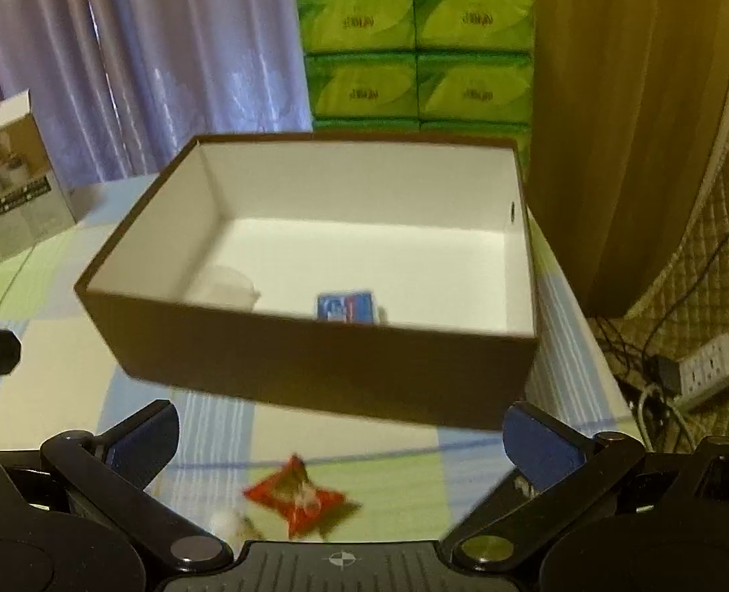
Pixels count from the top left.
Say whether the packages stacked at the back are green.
Yes, the stacked packages are green.
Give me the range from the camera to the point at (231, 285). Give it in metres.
0.494 metres
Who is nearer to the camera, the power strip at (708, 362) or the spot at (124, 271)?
the spot at (124, 271)
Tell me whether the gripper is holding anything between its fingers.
No, the gripper isn't holding anything.
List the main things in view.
Open box, small blue item, red star-shaped ornament, green packages, curtains, checked tablecloth, power strip, cables, gripper
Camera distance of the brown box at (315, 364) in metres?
0.342 metres
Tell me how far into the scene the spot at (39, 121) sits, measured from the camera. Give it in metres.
1.296 metres
